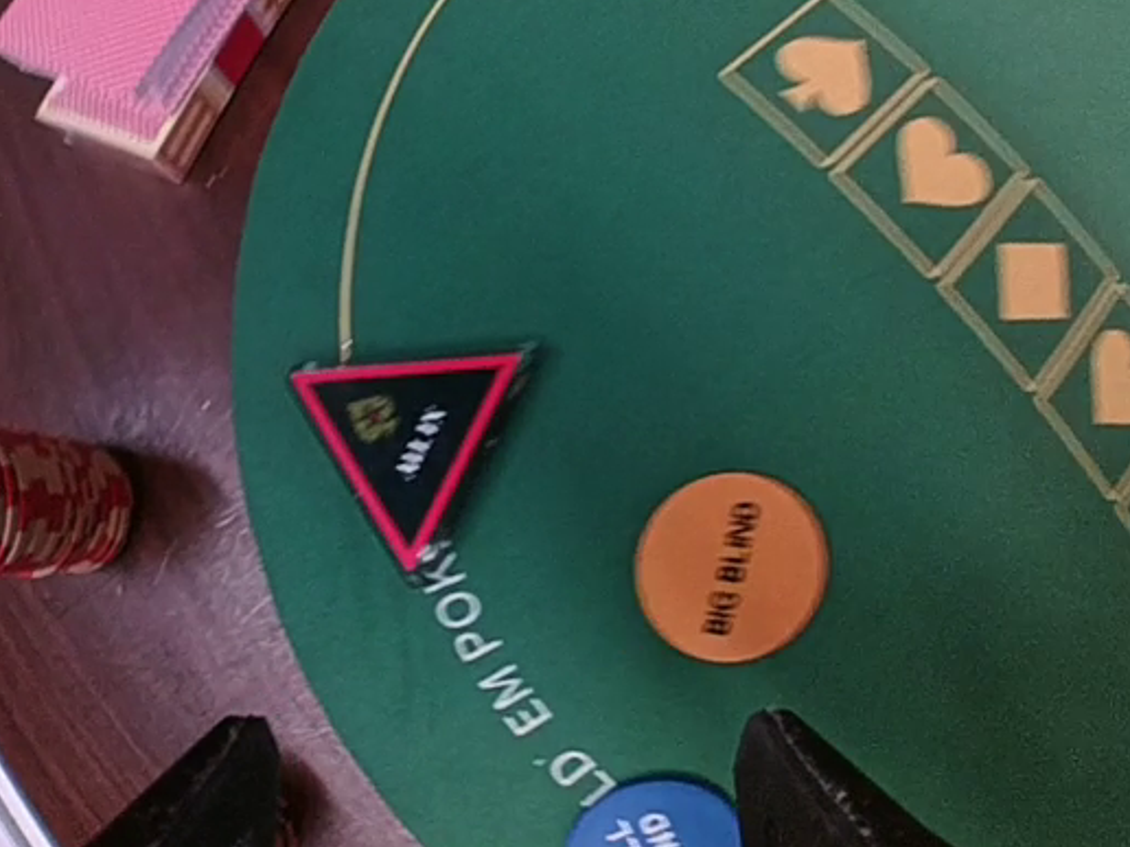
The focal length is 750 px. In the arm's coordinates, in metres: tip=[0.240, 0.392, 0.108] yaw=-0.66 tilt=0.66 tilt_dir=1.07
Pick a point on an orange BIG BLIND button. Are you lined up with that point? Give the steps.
Orange BIG BLIND button: at (732, 554)
Where the gripper would land if lowered straight down: (553, 658)
Error right in the image: about 0.047 m
Error up in the image: about 0.025 m
Image right, in the arm's axes = (cos(yaw), sin(yaw)) = (cos(-0.66), sin(-0.66)) = (0.790, -0.613)
Image up, in the arm's axes = (-sin(yaw), cos(yaw)) = (0.613, 0.790)
Move = error right * image right + error up * image up = 0.047 * (0.790, -0.613) + 0.025 * (0.613, 0.790) = (0.052, -0.009) m
Goal = tip + move = (0.240, 0.392) + (0.052, -0.009) = (0.292, 0.383) m
Length of the move = sqrt(0.052^2 + (-0.009)^2) = 0.053 m
Lined up (within 0.02 m)? 0.053 >= 0.02, so no
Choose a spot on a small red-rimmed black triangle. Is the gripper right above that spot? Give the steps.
Small red-rimmed black triangle: at (406, 430)
Where the gripper would land if lowered straight down: (553, 658)
Error right in the image: about -0.035 m
Error up in the image: about 0.060 m
Image right, in the arm's axes = (cos(yaw), sin(yaw)) = (cos(-0.66), sin(-0.66)) = (0.790, -0.613)
Image up, in the arm's axes = (-sin(yaw), cos(yaw)) = (0.613, 0.790)
Move = error right * image right + error up * image up = -0.035 * (0.790, -0.613) + 0.060 * (0.613, 0.790) = (0.009, 0.069) m
Goal = tip + move = (0.240, 0.392) + (0.009, 0.069) = (0.249, 0.461) m
Length of the move = sqrt(0.009^2 + 0.069^2) = 0.070 m
Lined up (within 0.02 m)? 0.070 >= 0.02, so no
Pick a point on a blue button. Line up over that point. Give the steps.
Blue button: at (658, 839)
Where the gripper would land if lowered straight down: (553, 658)
Error right in the image: about 0.027 m
Error up in the image: about -0.053 m
Image right, in the arm's axes = (cos(yaw), sin(yaw)) = (cos(-0.66), sin(-0.66)) = (0.790, -0.613)
Image up, in the arm's axes = (-sin(yaw), cos(yaw)) = (0.613, 0.790)
Move = error right * image right + error up * image up = 0.027 * (0.790, -0.613) + (-0.053) * (0.613, 0.790) = (-0.011, -0.058) m
Goal = tip + move = (0.240, 0.392) + (-0.011, -0.058) = (0.229, 0.334) m
Length of the move = sqrt((-0.011)^2 + (-0.058)^2) = 0.059 m
Lined up to begin with (within 0.02 m)? 0.059 >= 0.02, so no
